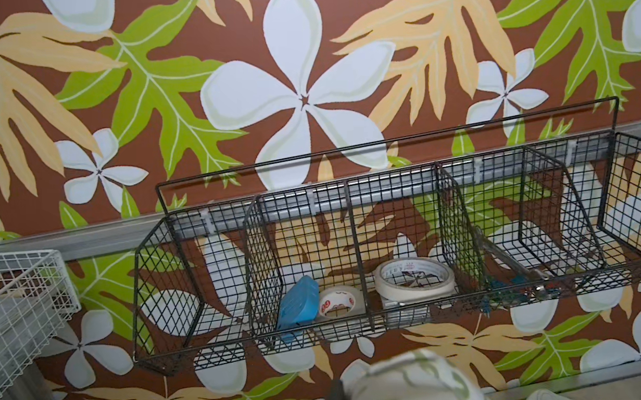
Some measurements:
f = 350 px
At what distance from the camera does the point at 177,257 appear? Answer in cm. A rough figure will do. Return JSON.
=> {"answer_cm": 49}
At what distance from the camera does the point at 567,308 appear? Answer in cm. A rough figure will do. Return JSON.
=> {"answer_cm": 53}
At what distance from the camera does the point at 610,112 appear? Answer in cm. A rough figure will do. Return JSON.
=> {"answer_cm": 42}
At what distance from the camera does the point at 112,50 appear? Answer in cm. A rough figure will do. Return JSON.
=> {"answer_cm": 39}
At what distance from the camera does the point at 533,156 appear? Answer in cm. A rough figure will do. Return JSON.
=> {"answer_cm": 41}
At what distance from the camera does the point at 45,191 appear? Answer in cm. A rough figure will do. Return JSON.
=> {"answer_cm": 45}
